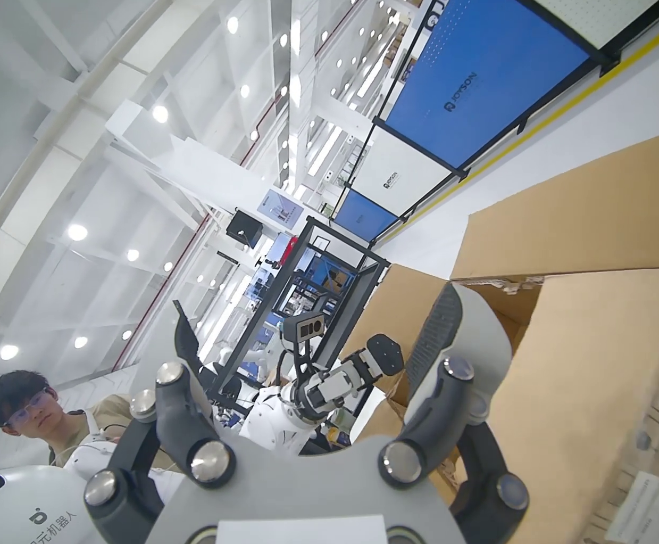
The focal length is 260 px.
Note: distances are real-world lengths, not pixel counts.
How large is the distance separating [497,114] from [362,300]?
7.230 feet

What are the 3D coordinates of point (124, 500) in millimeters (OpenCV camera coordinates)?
(-55, 62, 61)

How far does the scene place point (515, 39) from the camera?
1.586 metres

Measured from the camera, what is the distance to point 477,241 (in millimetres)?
408

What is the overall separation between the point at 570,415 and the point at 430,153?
9.707ft

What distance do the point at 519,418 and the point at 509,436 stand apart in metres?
0.018

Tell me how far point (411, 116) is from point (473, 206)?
1.065 metres

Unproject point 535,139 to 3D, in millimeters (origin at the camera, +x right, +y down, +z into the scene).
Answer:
(1498, -956, 1821)

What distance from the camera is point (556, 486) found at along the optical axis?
16.7 cm

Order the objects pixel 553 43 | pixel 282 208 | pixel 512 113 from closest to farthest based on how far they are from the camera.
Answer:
pixel 553 43 < pixel 512 113 < pixel 282 208

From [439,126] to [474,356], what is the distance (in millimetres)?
2896

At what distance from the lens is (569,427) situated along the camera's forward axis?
0.594ft

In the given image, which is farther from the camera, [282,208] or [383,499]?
[282,208]

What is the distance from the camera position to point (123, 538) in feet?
0.182

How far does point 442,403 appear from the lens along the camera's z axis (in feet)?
0.237

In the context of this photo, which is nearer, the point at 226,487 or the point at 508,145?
the point at 226,487

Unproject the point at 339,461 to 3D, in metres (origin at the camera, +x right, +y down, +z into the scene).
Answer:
(0.002, 0.048, 0.063)

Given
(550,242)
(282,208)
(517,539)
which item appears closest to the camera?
(517,539)

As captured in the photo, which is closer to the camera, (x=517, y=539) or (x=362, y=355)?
(x=517, y=539)

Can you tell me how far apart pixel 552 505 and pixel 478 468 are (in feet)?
0.570

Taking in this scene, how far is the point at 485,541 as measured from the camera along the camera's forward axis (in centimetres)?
6.2

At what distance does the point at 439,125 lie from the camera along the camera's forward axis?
2.413 meters

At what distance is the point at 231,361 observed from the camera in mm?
913
